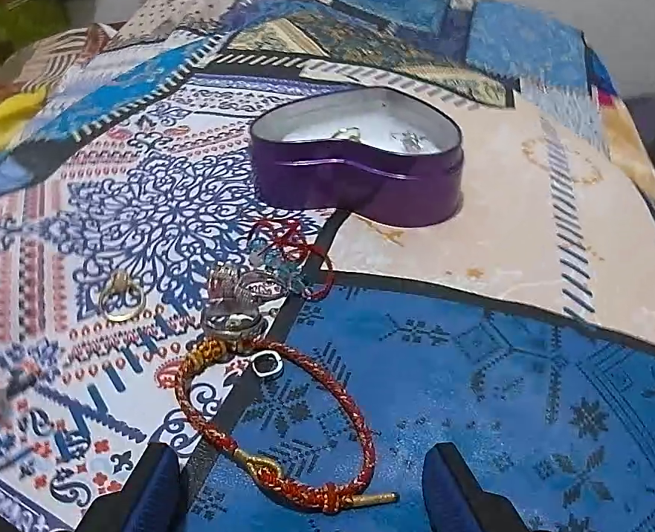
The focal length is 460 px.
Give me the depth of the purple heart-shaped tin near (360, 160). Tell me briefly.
Somewhere near 19.1 centimetres.
